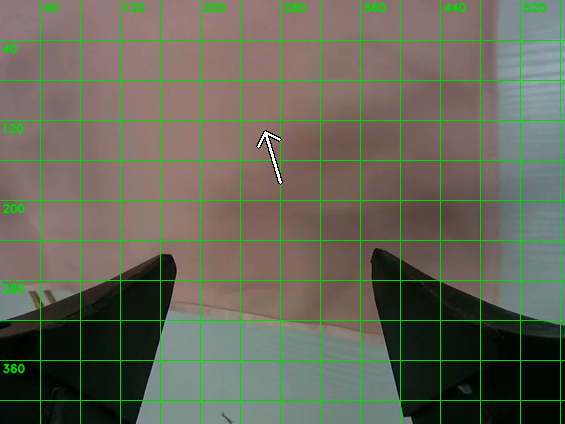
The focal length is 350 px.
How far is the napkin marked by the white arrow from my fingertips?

9.7 cm.

